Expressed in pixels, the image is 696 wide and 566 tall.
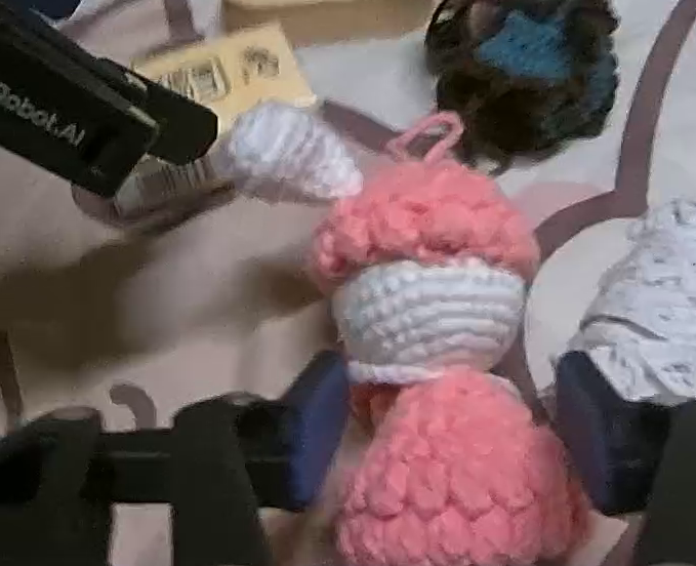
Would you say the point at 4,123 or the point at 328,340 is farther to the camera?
the point at 328,340

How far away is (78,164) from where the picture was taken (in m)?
0.158

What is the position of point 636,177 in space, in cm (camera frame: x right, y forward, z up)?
(9.6, 24.0, 3.4)

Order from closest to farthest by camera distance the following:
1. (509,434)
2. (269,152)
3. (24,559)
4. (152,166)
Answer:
(24,559) < (509,434) < (269,152) < (152,166)

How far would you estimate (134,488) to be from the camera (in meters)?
0.093

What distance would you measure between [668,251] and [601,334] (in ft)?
0.098

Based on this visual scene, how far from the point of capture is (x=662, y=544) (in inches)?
2.44

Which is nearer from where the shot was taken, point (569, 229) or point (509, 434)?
point (509, 434)

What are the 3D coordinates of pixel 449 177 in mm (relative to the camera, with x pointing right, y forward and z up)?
(21, 159, 22)

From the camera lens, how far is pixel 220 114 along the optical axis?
240mm

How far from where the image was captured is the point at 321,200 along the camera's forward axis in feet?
0.546

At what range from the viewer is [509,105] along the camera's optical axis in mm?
237

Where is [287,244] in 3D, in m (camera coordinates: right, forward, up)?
(-0.019, 0.239, 0.012)

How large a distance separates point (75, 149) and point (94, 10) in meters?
0.188

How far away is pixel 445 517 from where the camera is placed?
0.405 feet

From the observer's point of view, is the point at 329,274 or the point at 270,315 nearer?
the point at 329,274

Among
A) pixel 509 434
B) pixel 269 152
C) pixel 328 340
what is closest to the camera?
pixel 509 434

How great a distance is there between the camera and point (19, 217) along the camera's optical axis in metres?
0.254

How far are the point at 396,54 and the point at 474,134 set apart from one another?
60mm

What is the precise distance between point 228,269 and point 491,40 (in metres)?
0.111

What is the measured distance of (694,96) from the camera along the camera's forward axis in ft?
0.849

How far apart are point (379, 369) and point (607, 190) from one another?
0.127 meters

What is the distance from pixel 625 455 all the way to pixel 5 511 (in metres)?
0.074
